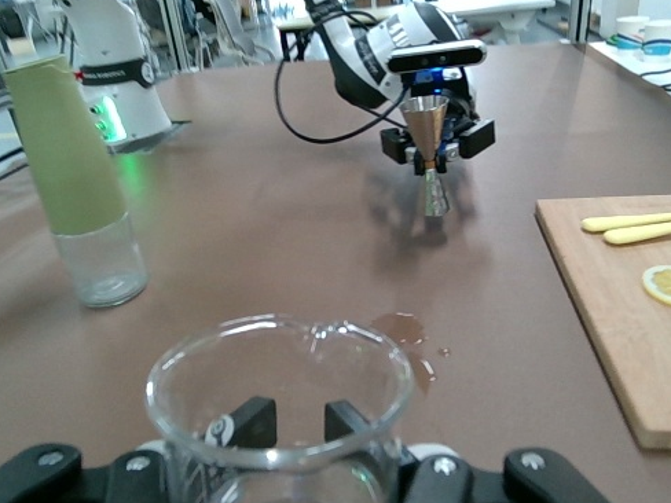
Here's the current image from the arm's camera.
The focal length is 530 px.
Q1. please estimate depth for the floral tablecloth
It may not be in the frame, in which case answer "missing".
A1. missing

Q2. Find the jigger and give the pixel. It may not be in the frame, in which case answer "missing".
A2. (429, 153)

